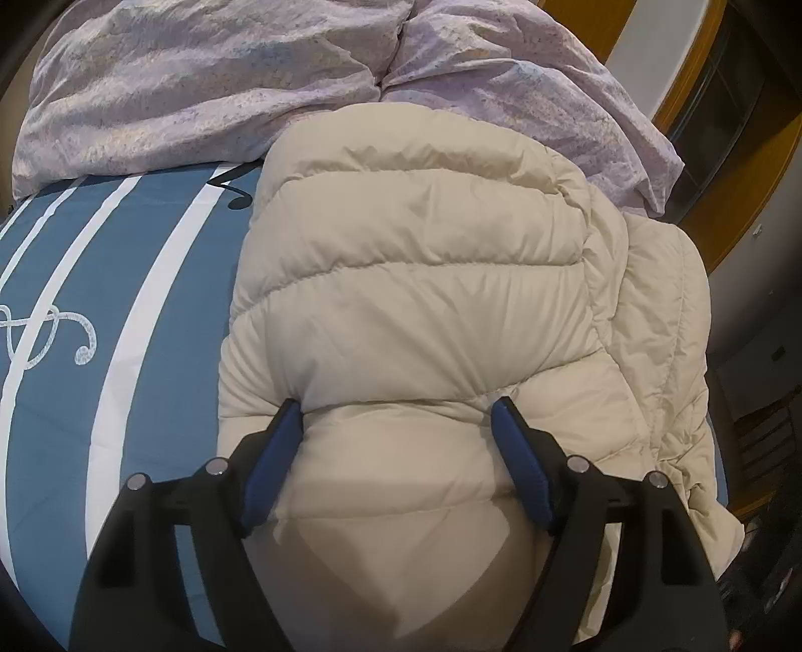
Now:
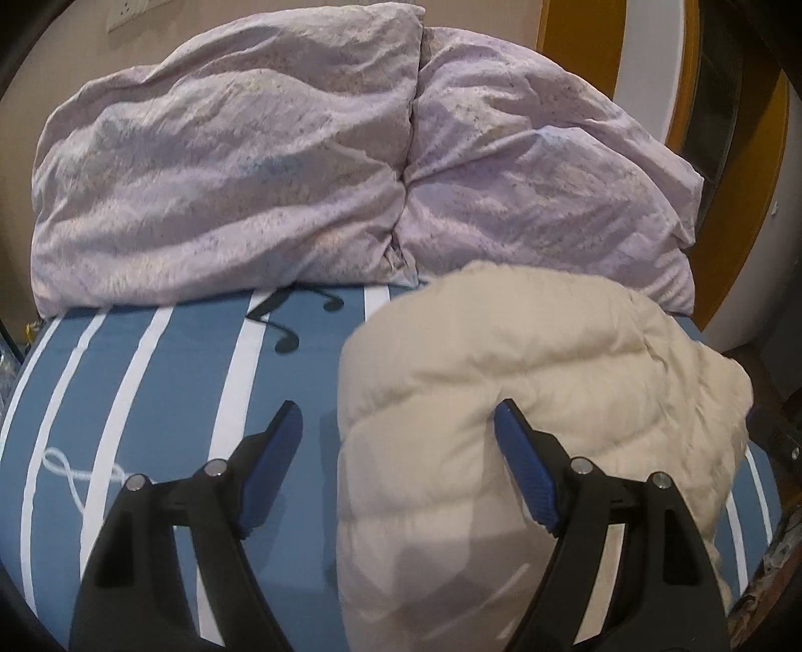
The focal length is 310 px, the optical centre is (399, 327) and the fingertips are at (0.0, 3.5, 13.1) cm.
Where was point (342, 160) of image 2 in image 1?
[327, 55]
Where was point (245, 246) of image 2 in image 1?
[222, 118]
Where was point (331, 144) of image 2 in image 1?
[321, 39]
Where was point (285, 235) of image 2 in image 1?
[261, 110]
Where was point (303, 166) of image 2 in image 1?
[290, 55]
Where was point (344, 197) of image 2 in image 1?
[321, 87]
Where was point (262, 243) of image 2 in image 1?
[238, 115]
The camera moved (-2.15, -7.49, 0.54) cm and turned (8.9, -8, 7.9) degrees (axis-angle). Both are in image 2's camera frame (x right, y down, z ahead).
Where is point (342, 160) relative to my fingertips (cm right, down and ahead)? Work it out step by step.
Same point in image 1: (327, 55)
Lens distortion: too large to triangulate
Estimated depth ≈ 28.2 cm
Right of the camera ≈ -5.9 cm
Down from the camera ≈ -17.2 cm
From the fingertips = (right, down, depth) - fingertips = (-5.9, -17.2, 28.2) - (0.0, 3.5, 13.1) = (-5.9, -20.7, 15.1) cm
Between the fingers? no
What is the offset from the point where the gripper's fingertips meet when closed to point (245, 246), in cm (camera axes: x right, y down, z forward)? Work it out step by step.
Same point in image 1: (222, 118)
Lens distortion: too large to triangulate
Estimated depth ≈ 28.8 cm
Right of the camera ≈ -16.2 cm
Down from the camera ≈ -8.5 cm
From the fingertips = (right, down, depth) - fingertips = (-16.2, -8.5, 28.8) - (0.0, 3.5, 13.1) = (-16.2, -12.0, 15.7) cm
Between the fingers? no
